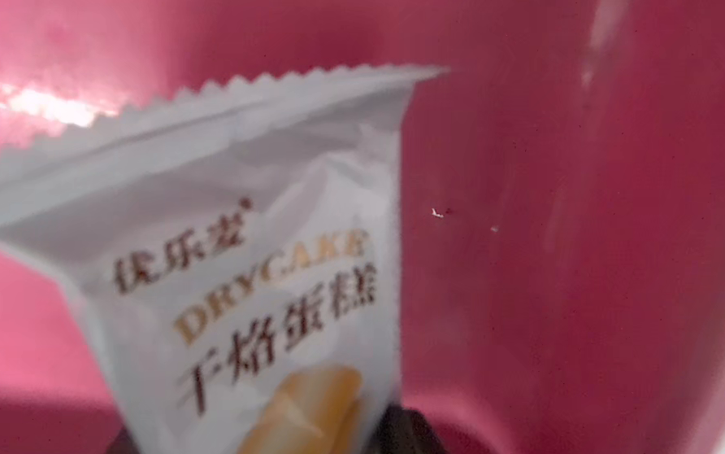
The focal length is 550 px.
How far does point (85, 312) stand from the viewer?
2.39 inches

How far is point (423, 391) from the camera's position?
170 millimetres

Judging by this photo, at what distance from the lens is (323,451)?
86 millimetres

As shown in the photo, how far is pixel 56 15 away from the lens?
78mm

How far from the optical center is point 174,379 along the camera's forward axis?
0.07 meters

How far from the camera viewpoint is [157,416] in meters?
0.07

